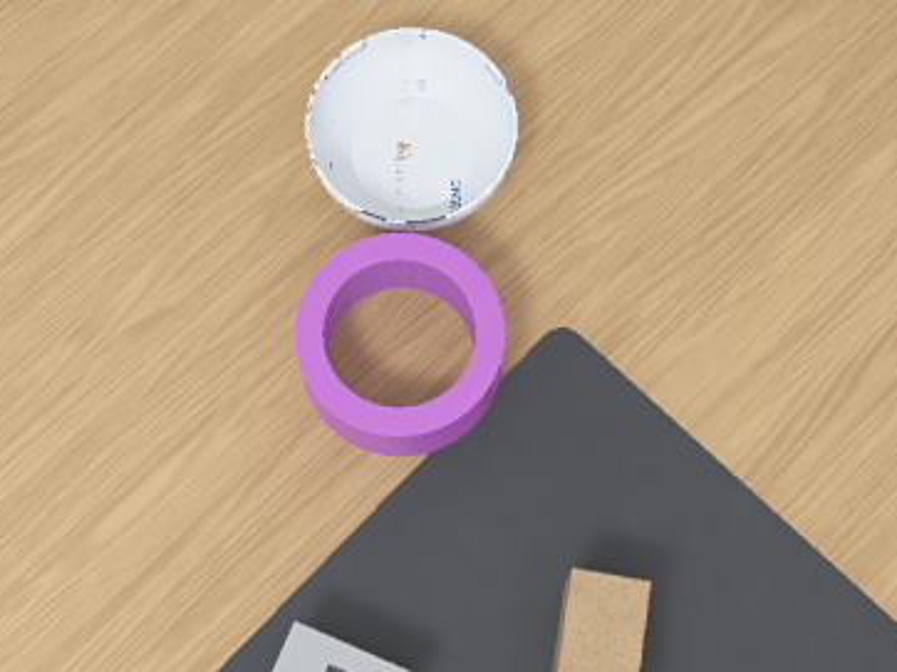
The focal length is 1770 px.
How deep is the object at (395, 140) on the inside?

1.6 inches

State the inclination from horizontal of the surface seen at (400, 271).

89 deg

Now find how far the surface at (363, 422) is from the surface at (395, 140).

6.8 inches

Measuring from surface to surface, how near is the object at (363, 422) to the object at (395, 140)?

0.3 inches

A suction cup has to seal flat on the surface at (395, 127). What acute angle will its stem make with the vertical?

0 deg

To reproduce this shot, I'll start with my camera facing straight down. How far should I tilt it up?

16 deg

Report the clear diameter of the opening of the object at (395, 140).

4.2 inches

